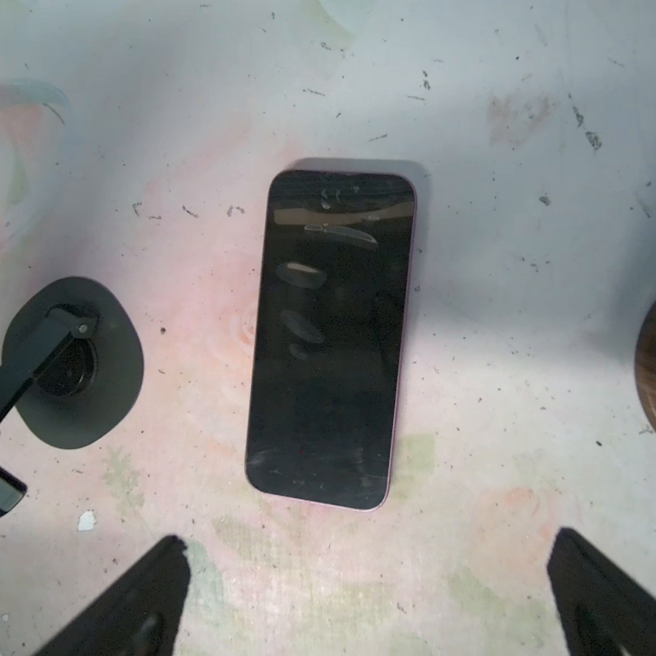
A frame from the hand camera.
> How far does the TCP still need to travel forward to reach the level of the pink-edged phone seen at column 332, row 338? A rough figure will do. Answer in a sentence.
Along where the gripper points, the separation between its tips and the pink-edged phone seen at column 332, row 338 is 10 centimetres.
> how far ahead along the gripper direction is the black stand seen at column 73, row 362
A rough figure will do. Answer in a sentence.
The axial distance from the jaws to the black stand seen at column 73, row 362 is 11 centimetres.
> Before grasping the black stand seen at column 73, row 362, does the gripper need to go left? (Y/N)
Y
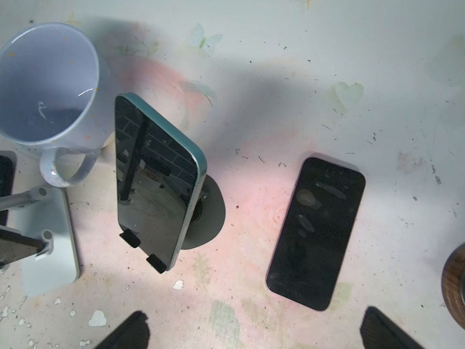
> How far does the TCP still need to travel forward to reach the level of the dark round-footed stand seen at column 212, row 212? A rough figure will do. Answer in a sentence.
Along where the gripper points, the separation between its tips and the dark round-footed stand seen at column 212, row 212 is 16 centimetres.
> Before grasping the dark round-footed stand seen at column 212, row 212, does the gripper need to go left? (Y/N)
Y
